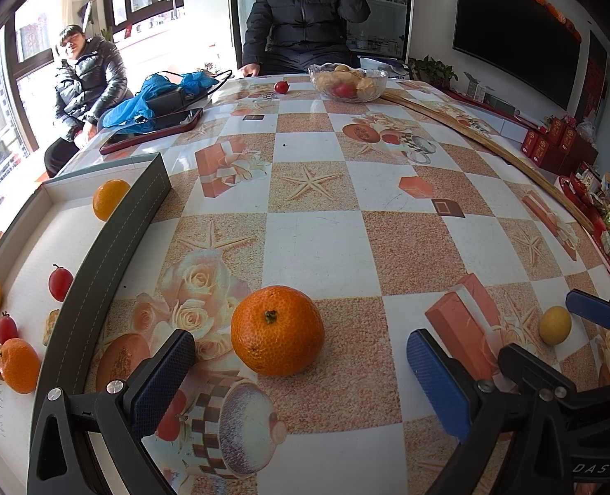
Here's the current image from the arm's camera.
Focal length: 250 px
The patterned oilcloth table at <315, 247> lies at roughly 148 millimetres from the camera.
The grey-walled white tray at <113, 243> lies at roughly 121 millimetres from the camera.
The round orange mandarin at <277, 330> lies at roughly 87 millimetres from the camera.
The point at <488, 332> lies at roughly 110 millimetres from the camera.
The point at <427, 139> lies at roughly 260 millimetres from the camera.
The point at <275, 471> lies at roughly 72 millimetres from the camera.
